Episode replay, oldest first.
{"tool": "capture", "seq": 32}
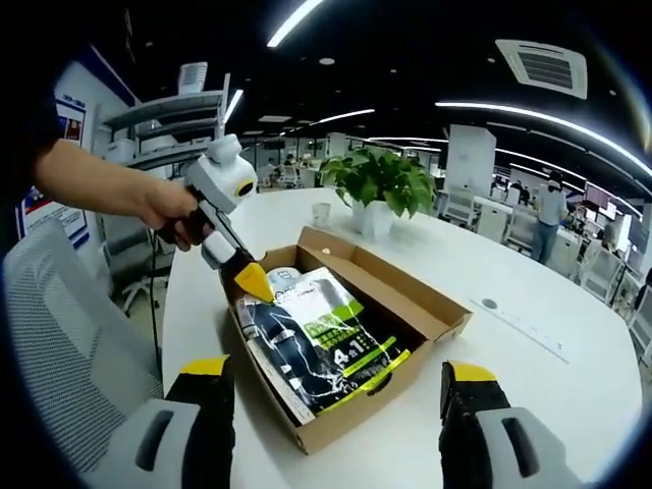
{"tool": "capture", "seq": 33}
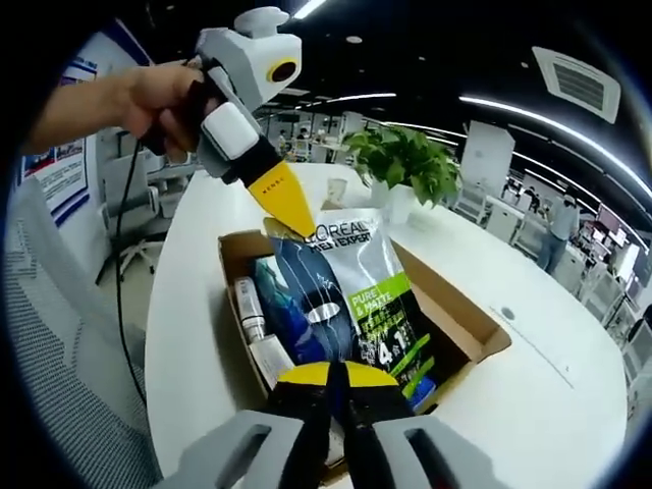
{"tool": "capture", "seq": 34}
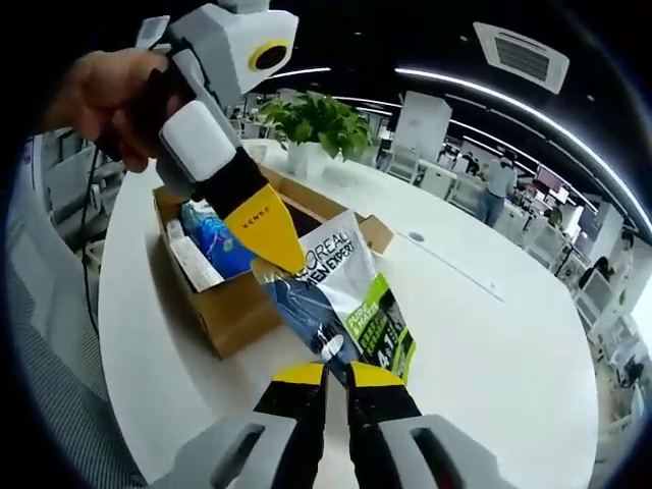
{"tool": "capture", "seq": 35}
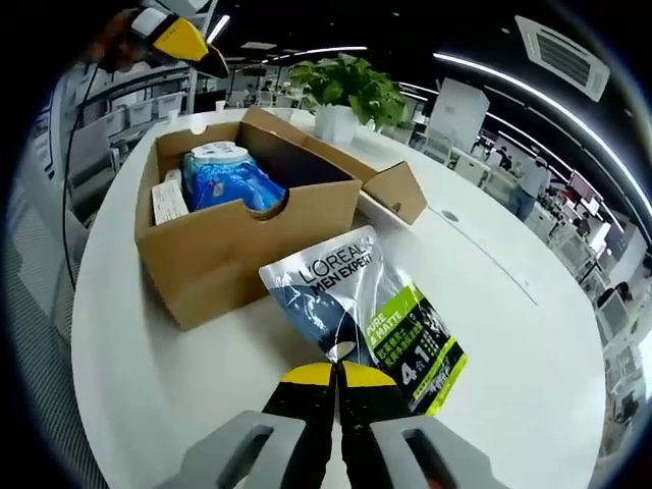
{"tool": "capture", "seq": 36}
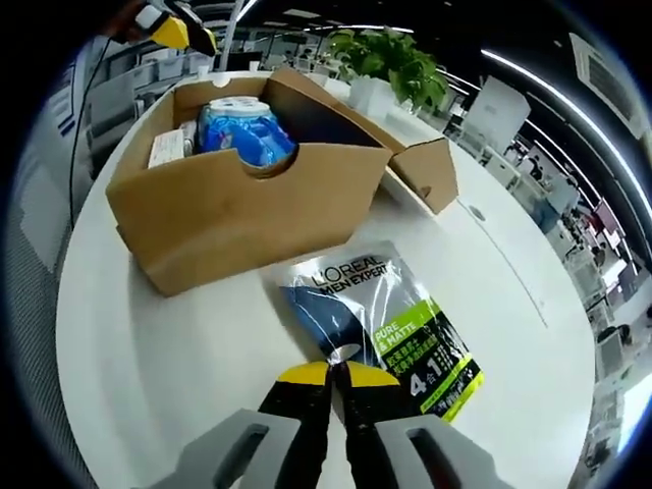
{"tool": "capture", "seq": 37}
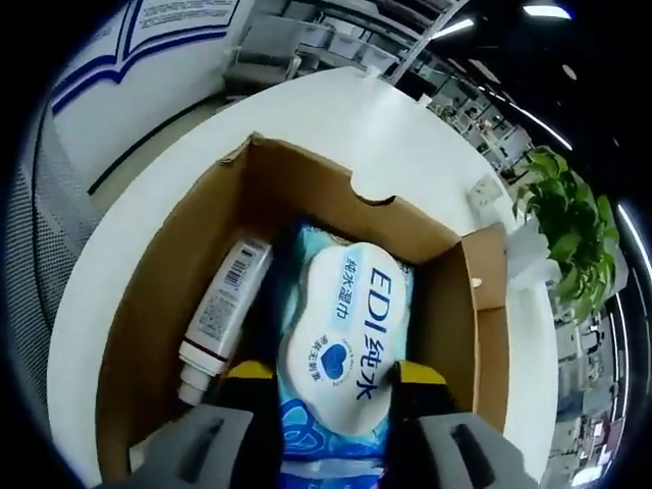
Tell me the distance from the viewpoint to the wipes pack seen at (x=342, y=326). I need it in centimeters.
10
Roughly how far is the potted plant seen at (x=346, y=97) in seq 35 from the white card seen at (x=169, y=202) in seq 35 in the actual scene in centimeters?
56
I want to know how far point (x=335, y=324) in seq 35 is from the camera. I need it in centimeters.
11
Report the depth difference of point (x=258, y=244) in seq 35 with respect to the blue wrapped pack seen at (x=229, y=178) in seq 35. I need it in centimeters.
-4
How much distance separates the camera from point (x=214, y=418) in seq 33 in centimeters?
14
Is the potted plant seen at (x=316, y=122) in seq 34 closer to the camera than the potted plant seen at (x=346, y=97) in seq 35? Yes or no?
No
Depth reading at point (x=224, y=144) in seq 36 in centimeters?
14
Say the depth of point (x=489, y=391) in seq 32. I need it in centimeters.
6
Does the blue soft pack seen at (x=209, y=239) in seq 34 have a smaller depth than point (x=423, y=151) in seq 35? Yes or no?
Yes
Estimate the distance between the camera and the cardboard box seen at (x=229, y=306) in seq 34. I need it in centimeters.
15
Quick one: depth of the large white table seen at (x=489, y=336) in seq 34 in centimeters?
26
